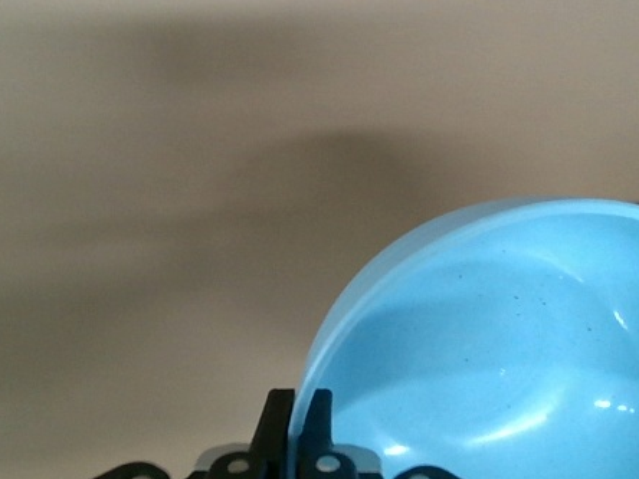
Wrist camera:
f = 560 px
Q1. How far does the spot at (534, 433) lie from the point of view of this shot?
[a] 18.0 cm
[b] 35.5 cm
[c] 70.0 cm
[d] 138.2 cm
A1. a

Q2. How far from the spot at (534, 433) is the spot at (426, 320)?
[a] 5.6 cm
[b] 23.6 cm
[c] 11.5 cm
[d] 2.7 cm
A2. a

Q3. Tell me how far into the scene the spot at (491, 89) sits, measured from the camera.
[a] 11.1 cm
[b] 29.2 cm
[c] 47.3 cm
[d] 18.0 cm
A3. b

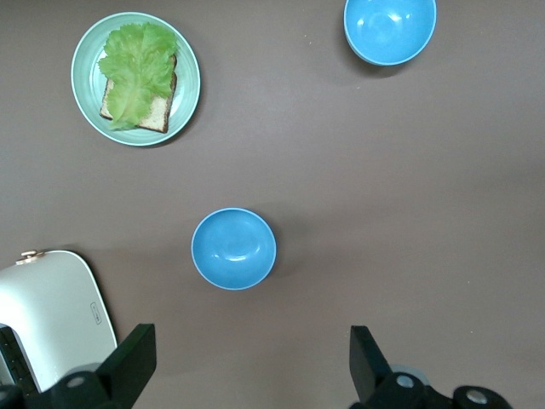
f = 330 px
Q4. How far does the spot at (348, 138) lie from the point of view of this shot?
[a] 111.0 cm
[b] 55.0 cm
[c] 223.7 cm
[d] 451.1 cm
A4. b

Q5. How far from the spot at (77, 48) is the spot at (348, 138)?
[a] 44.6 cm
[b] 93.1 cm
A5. a

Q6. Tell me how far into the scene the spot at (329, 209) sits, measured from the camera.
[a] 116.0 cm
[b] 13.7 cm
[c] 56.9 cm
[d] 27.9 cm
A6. c

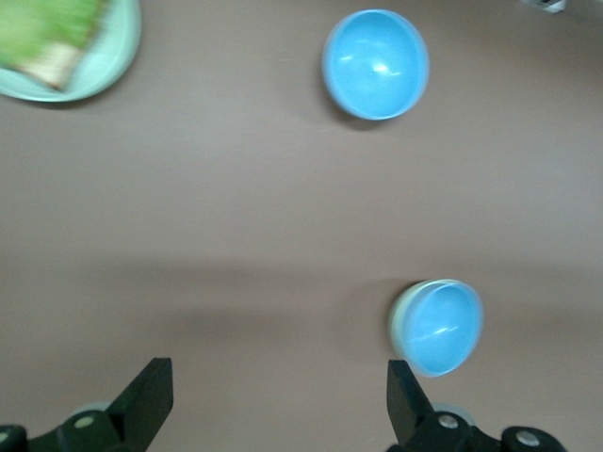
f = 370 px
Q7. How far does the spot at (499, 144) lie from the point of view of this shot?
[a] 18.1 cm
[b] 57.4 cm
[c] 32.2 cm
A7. b

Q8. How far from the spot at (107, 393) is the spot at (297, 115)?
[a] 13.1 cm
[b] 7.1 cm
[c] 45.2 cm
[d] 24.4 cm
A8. c

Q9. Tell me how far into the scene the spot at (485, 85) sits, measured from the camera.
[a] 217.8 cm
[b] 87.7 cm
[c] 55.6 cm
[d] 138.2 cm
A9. c

